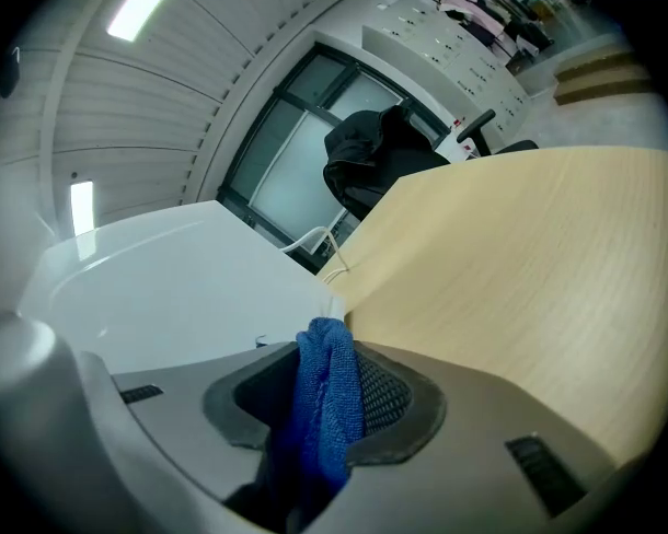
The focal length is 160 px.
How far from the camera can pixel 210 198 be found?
2.34m

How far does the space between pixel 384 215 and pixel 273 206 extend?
99.13 inches

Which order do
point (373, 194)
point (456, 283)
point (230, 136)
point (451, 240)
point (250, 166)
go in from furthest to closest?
point (250, 166) → point (230, 136) → point (373, 194) → point (451, 240) → point (456, 283)

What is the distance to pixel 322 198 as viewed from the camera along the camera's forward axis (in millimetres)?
2418

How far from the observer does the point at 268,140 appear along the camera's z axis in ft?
7.04

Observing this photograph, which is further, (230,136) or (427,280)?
(230,136)

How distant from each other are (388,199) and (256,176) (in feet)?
8.90

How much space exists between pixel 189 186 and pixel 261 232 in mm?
1437

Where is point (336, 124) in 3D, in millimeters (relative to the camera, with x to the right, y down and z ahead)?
(63, -1966, 1867)

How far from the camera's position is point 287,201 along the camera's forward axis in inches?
97.38

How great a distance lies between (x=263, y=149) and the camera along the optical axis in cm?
220.7

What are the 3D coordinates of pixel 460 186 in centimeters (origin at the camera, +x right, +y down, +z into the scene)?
(17.5, -10.9, 18.6)

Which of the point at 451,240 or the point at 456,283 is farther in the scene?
the point at 451,240

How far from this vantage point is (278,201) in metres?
2.48

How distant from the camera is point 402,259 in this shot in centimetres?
22.2

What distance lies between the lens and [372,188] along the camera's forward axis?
0.68 m

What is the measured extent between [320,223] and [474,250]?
2.58 metres
